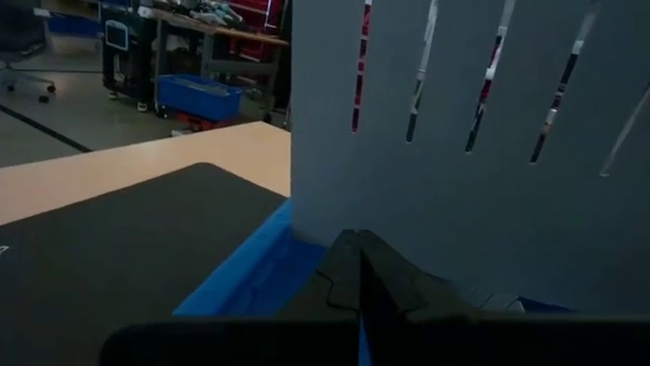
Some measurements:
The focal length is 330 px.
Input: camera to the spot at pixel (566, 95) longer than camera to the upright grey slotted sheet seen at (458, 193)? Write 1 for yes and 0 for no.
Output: 0
